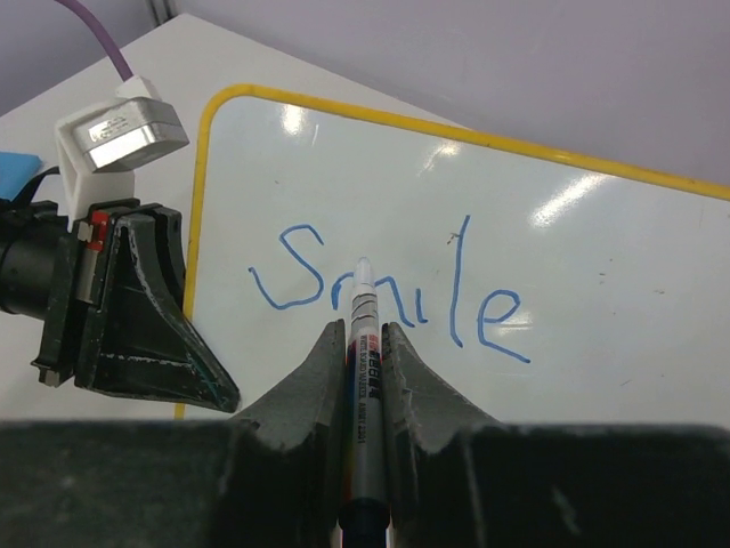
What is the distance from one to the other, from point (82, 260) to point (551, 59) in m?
0.483

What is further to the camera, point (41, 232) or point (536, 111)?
point (536, 111)

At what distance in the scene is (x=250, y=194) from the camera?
0.252 m

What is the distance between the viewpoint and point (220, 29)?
72.8 cm

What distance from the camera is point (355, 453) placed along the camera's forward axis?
9.5 centimetres

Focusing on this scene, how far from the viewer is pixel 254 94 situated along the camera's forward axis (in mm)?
238

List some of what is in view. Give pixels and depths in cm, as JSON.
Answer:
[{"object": "marker", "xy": [366, 304], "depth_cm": 15.6}]

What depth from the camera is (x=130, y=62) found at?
2.199 feet

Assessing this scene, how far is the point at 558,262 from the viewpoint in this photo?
0.229 m

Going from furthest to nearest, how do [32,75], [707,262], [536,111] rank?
1. [32,75]
2. [536,111]
3. [707,262]

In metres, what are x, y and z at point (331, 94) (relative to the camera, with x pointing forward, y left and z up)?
(0.646, 0.044, 0.235)

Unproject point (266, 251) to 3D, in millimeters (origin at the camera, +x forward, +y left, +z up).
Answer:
(259, 52, 12)

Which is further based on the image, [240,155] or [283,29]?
[283,29]

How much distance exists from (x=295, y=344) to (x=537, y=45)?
0.429 meters

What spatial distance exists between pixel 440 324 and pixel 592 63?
395 millimetres

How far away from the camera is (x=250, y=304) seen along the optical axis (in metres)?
0.270

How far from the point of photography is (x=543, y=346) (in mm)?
242

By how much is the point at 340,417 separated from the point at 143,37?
779 millimetres
